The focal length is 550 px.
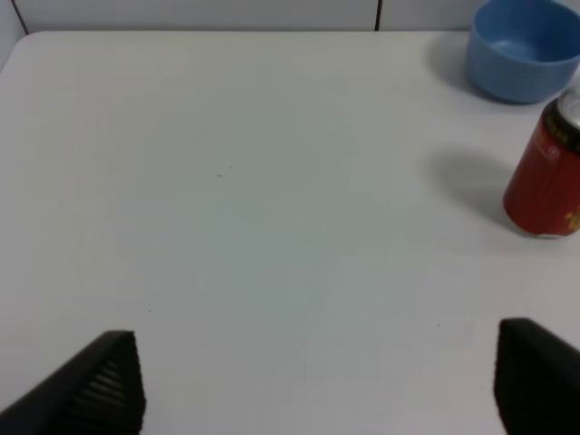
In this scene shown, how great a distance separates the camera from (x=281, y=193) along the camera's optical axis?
0.47 m

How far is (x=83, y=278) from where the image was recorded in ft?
1.35

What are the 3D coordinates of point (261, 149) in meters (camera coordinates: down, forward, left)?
(-0.059, 0.507, 0.025)

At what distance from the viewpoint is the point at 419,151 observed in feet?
1.66

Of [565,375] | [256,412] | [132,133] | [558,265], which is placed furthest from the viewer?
[132,133]

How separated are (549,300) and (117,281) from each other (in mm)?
317

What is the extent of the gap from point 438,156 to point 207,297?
0.25 meters

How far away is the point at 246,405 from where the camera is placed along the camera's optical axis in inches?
13.81

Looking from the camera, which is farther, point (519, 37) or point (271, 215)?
point (519, 37)

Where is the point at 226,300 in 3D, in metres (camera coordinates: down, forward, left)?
(0.063, 0.402, 0.046)

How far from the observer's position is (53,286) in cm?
40.8

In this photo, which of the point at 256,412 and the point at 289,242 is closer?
the point at 256,412

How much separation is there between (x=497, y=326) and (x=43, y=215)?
14.16 inches

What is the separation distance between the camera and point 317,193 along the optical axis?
47.2cm

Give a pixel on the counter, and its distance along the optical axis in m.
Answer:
[272, 181], 0.480 m

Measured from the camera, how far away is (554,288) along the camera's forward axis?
0.41m

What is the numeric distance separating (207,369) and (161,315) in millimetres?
54

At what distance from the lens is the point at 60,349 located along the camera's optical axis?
0.38 metres
